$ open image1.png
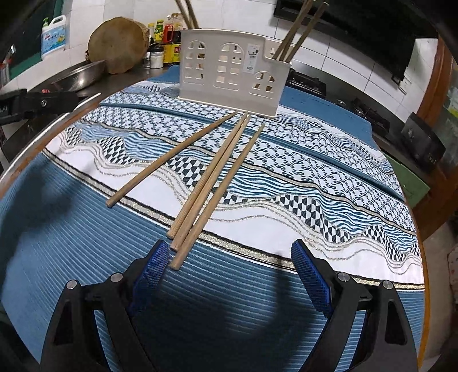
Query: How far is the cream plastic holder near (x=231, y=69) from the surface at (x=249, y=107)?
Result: Estimated: 7.6 cm.
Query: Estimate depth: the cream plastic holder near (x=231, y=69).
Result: The depth is 23.2 cm.
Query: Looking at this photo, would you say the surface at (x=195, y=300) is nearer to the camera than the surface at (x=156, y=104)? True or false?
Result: true
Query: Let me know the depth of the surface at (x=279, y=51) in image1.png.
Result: It's roughly 19.2 cm from the lens.
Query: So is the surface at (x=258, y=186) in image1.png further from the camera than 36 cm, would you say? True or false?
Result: false
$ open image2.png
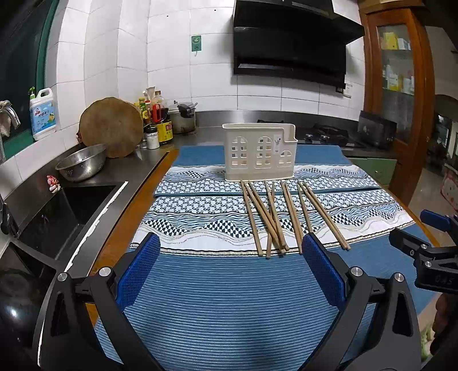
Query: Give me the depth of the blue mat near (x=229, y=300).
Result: I'd estimate 19.7 cm.
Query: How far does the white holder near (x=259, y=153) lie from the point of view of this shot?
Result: About 42.7 cm from the camera.
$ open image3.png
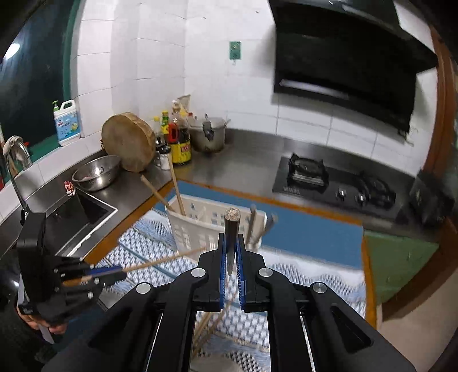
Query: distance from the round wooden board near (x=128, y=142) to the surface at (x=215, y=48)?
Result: Close to 78.7 cm.
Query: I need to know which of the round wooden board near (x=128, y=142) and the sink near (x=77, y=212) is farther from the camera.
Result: The round wooden board is further.
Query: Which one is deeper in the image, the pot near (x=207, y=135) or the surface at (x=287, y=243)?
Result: Looks like the pot near (x=207, y=135).
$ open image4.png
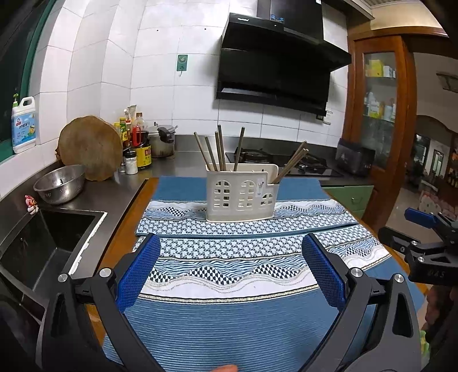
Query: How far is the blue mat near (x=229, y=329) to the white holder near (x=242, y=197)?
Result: Somewhere around 30.6 cm.
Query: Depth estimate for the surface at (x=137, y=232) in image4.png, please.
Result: About 37.8 cm from the camera.
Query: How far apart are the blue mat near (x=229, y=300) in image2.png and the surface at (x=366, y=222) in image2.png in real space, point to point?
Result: Roughly 32.6 cm.
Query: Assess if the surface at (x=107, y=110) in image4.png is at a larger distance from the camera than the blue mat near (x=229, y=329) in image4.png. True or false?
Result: true
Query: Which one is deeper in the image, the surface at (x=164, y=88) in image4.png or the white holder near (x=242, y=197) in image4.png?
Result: That would be the surface at (x=164, y=88) in image4.png.
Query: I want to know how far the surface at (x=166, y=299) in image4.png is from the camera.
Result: About 24.1 cm.
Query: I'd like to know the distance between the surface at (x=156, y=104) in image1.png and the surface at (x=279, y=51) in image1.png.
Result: Looks like 22.8 cm.
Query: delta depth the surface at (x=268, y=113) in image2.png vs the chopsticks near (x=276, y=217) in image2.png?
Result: Depth difference is 87.2 cm.
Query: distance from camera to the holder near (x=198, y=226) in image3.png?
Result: 31.3 cm, roughly.
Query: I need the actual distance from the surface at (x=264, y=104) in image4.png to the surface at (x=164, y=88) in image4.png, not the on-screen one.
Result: About 72.3 cm, straight-line.
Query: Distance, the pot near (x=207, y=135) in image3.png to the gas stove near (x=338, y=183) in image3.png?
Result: I get 70.5 cm.
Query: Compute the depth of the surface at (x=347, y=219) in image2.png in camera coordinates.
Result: 31.2 cm from the camera.
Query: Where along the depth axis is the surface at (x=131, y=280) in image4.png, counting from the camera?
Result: Looks like 6.8 cm.
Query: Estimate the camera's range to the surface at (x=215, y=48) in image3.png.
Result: Depth: 82.9 cm.
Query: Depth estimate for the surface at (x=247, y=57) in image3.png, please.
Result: Around 81.1 cm.
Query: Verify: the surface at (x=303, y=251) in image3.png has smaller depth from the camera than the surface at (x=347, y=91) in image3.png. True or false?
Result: true
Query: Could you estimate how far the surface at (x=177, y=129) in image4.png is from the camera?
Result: Somewhere near 116.8 cm.
